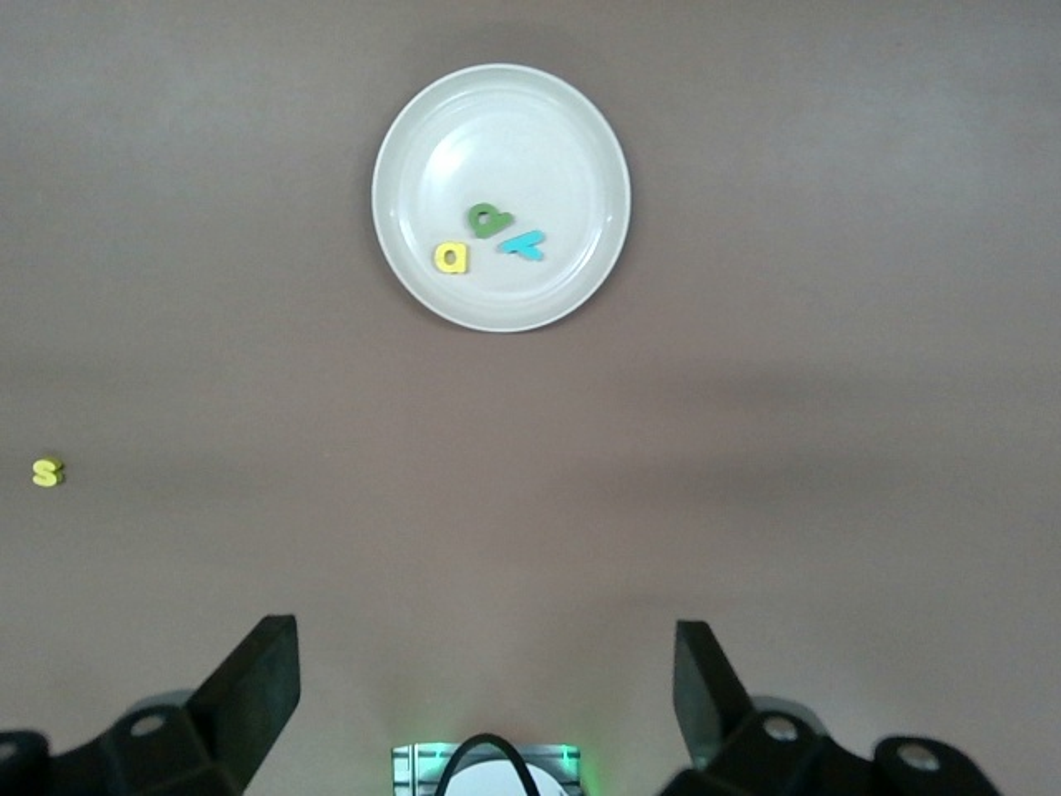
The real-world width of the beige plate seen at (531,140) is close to 7.8 inches.
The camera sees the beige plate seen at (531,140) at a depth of 19.6 inches.
